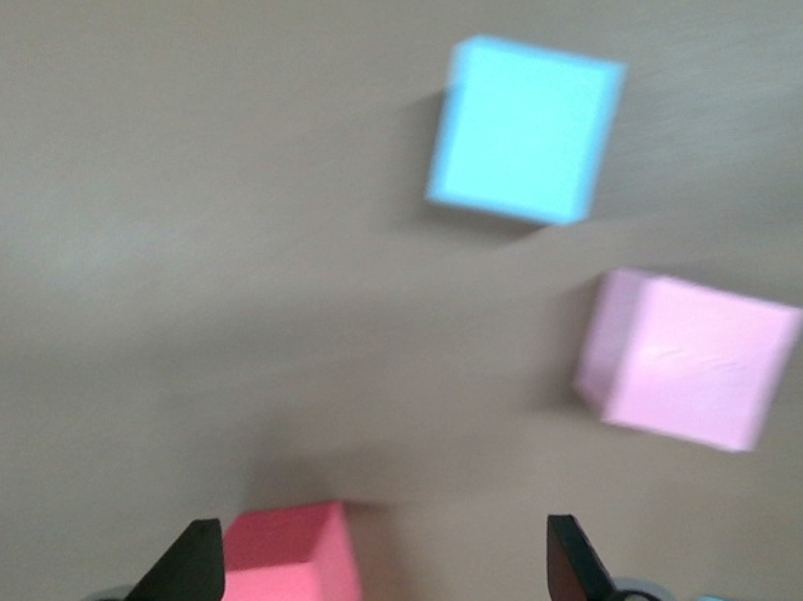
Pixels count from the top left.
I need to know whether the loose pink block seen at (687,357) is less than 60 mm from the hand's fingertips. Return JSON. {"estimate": false}
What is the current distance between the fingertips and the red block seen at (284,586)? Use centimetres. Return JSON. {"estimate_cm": 11.8}
